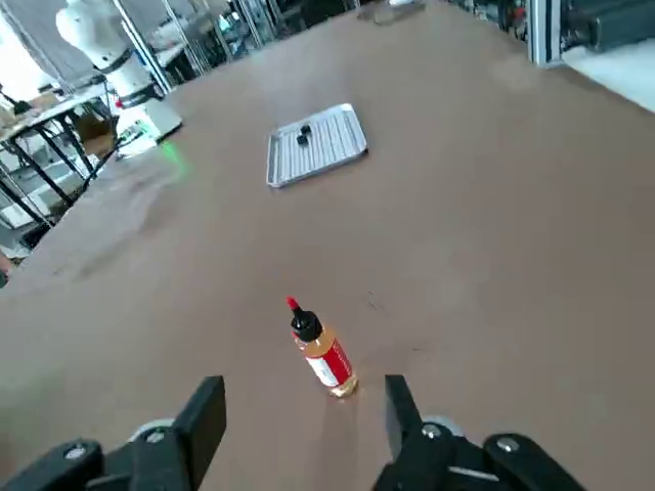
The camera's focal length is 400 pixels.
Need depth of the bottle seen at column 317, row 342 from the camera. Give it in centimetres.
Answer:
33.0 centimetres.
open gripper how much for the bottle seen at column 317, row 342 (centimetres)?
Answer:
3.1 centimetres.
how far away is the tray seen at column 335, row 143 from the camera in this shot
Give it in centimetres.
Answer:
78.0 centimetres.
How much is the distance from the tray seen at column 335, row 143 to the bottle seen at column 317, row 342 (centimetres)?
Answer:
53.2 centimetres.
